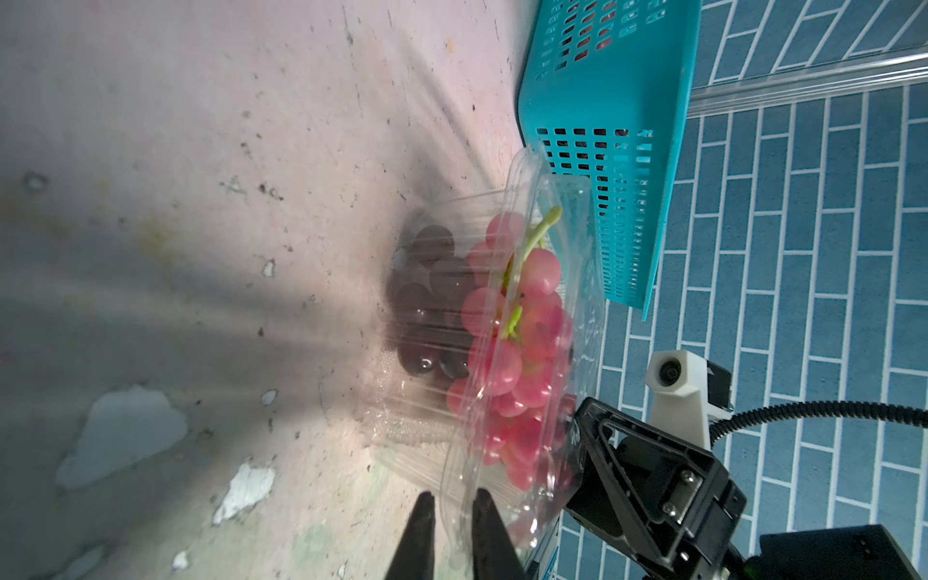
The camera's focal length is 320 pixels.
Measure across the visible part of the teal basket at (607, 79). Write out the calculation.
Actual span: about 10.6 cm
Edges: (522, 131), (678, 158)
Apparent span = sqrt((678 - 522)^2 + (158 - 131)^2) = 158 px
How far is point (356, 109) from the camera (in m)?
0.114
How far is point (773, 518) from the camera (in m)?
0.505
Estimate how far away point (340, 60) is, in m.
0.107
